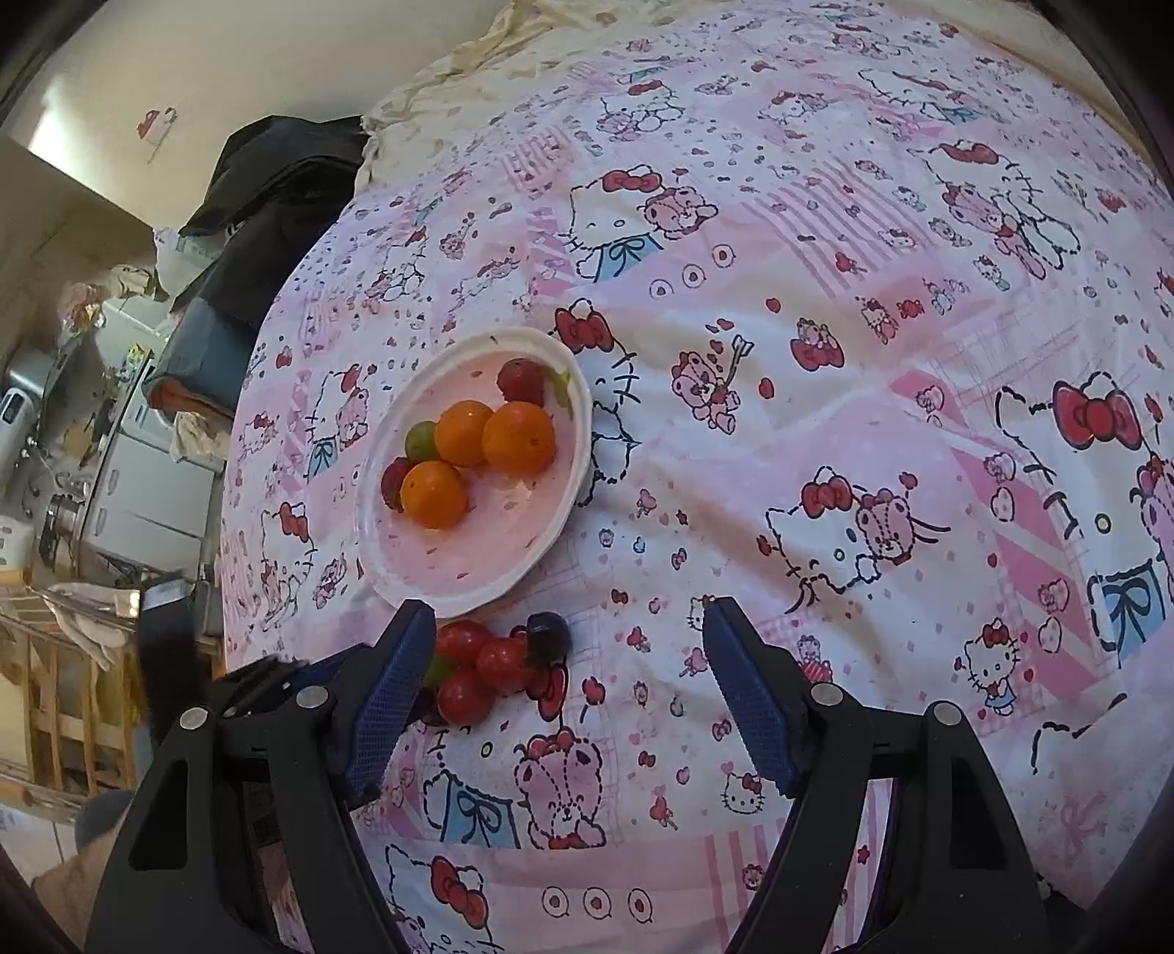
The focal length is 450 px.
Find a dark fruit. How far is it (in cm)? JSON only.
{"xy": [519, 379], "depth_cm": 27.4}
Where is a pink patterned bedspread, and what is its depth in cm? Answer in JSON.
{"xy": [853, 279], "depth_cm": 18.0}
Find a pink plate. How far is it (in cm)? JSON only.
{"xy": [470, 564], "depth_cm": 27.5}
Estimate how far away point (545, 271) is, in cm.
29.9
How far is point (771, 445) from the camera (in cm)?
19.6
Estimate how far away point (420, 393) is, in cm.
33.5
